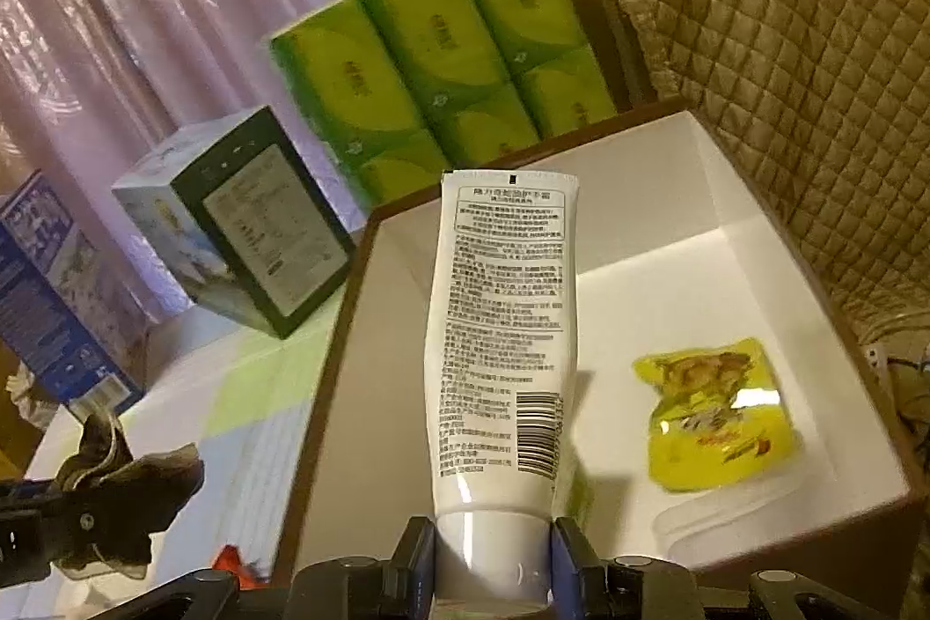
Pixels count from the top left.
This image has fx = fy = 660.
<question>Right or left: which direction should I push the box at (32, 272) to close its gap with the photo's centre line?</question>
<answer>Right</answer>
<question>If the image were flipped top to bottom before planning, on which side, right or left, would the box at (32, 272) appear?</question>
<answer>Left</answer>
